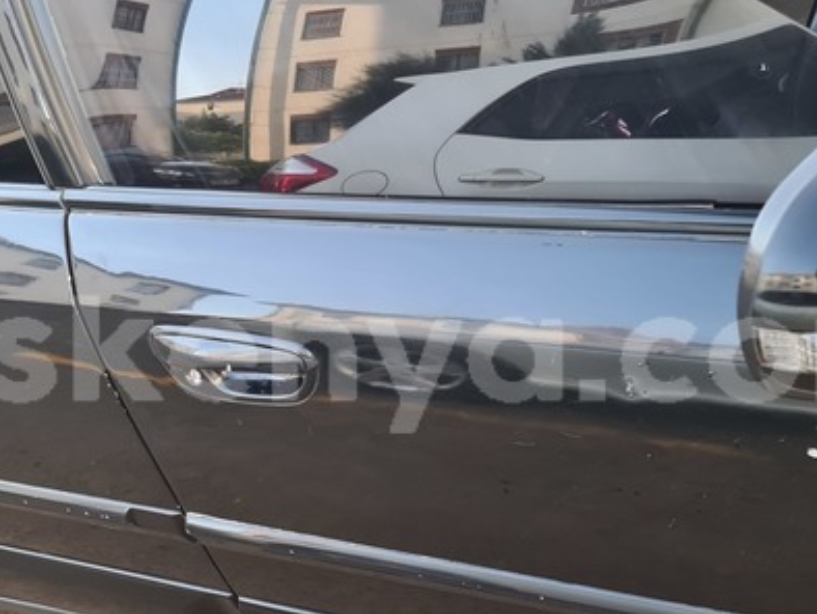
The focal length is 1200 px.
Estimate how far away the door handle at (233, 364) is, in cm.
113.6
